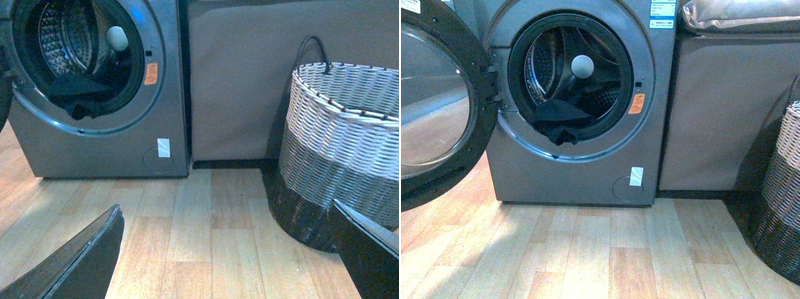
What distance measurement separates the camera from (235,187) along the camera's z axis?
930mm

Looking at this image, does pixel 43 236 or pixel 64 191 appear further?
pixel 64 191

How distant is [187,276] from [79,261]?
614 mm

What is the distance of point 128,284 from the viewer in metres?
0.60

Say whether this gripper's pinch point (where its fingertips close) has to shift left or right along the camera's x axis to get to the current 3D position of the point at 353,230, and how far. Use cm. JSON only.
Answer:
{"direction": "right", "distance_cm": 4.5}

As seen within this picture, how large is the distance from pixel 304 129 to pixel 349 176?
14.1 centimetres

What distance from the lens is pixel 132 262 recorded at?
658mm

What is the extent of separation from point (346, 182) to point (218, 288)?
380mm

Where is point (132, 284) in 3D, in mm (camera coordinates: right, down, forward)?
(-166, 324, 604)

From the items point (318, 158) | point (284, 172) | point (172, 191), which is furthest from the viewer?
point (172, 191)

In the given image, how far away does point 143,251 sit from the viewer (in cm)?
69.1

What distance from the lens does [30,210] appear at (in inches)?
32.67

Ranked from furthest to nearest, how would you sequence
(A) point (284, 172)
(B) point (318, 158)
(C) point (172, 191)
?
(C) point (172, 191), (A) point (284, 172), (B) point (318, 158)

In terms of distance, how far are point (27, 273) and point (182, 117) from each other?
742mm

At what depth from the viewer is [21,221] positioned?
0.79 m

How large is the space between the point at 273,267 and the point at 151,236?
1.148 feet

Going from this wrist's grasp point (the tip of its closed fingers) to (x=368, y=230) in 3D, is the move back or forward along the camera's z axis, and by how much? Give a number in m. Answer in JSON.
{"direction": "back", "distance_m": 0.021}

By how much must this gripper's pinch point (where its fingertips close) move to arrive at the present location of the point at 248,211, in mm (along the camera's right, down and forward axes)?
(155, 173, 721)

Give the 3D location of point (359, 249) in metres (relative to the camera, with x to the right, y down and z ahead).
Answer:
(0.054, 0.033, 0.083)

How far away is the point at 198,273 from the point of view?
24.62 inches

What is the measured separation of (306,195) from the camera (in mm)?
631

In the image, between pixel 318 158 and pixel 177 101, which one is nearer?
pixel 318 158

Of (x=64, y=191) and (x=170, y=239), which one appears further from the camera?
(x=64, y=191)

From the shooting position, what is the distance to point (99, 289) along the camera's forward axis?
0.269 feet

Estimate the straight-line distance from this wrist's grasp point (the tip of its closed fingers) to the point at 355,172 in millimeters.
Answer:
524

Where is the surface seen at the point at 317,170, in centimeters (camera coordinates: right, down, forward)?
(27.4, 4.3, 57.8)

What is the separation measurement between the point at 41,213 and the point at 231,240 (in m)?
0.63
